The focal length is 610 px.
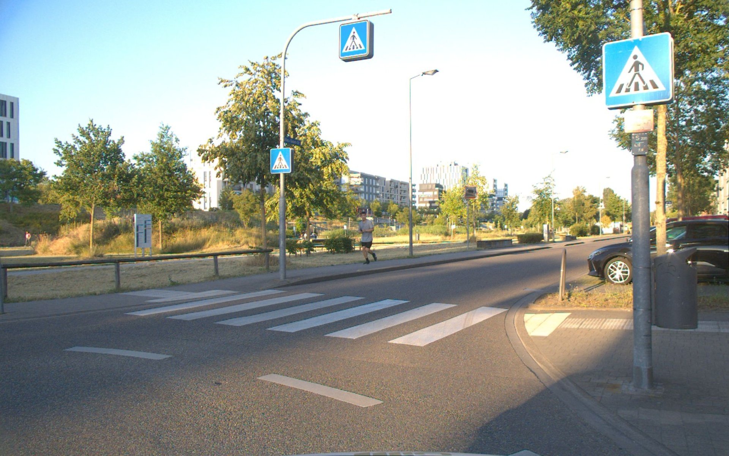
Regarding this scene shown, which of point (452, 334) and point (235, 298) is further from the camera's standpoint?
point (235, 298)

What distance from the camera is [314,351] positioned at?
7522 mm

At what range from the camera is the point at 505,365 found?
270 inches

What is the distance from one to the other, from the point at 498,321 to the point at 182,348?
4940 millimetres

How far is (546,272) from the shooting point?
19.6m

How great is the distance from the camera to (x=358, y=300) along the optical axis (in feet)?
40.4

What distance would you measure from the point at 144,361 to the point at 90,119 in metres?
27.9

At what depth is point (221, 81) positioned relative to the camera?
20.0m

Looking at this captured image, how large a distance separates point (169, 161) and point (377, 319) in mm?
34118

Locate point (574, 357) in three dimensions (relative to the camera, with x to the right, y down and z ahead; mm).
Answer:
(2382, 1478, 7161)

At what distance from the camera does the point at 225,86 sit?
1986 cm

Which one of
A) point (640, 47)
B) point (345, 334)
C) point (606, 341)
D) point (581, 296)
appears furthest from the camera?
point (581, 296)

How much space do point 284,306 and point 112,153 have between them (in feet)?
77.0

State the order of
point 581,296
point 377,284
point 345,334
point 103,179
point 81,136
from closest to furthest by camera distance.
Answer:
point 345,334 < point 581,296 < point 377,284 < point 81,136 < point 103,179

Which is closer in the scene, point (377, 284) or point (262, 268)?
point (377, 284)

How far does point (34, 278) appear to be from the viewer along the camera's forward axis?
731 inches

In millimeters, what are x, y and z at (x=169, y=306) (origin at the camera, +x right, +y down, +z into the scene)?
(-3697, 1445, 11281)

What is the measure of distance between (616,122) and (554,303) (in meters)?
16.3

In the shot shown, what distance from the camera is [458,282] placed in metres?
16.1

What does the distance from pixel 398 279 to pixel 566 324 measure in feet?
25.8

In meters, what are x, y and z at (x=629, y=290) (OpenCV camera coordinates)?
(5.84, 1.42, 13.81)

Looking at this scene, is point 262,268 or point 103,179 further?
point 103,179

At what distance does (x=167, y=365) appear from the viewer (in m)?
6.76
